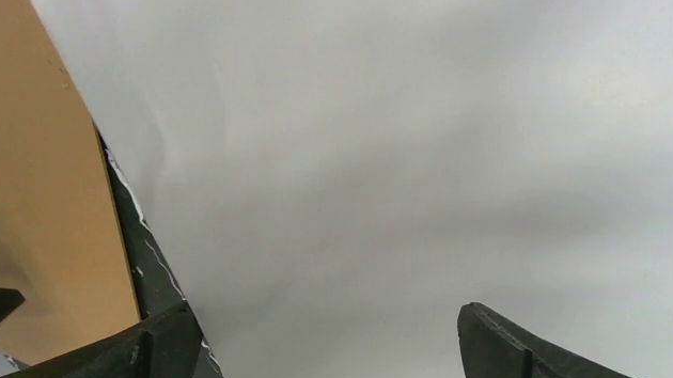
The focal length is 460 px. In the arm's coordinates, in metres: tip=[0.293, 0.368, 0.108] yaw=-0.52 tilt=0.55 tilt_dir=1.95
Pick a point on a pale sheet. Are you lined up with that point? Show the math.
Pale sheet: at (403, 157)
Where the gripper would land: (408, 217)
Gap right in the picture: about -0.004 m
Gap up in the picture: about 0.028 m
Picture right, in the arm's axes = (cos(yaw), sin(yaw)) = (cos(-0.52), sin(-0.52)) = (0.868, -0.497)
Picture up, in the arm's axes = (-sin(yaw), cos(yaw)) = (0.497, 0.868)
Move = gap right * picture right + gap up * picture up = -0.004 * (0.868, -0.497) + 0.028 * (0.497, 0.868) = (0.010, 0.026) m
New position = tip + move = (0.293, 0.368) + (0.010, 0.026) = (0.303, 0.394) m
Length of the move = sqrt(0.010^2 + 0.026^2) = 0.028 m
Lined up (within 0.02 m)? 0.028 >= 0.02, so no
